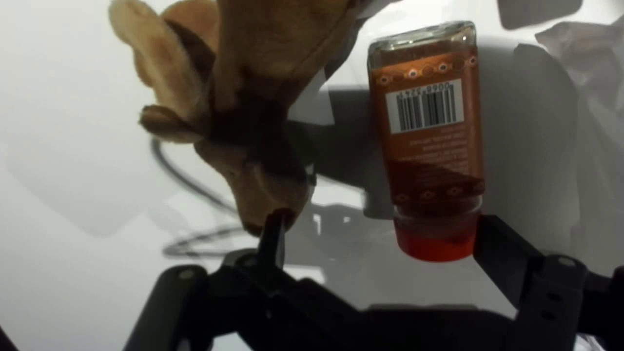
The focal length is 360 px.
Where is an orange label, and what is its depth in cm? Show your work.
Pixel: (431, 127)
Edges: (422, 59), (442, 200)
Size in pixels = sqrt((442 - 422)^2 + (200 - 59)^2) = 142 px
Real size: about 6.2 cm
Depth = focal length * real size / size in pixels = 360 * 6.2 / 142 = 15.7 cm
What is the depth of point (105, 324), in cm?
30.1
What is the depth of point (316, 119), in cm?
20.5
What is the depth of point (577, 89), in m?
0.175
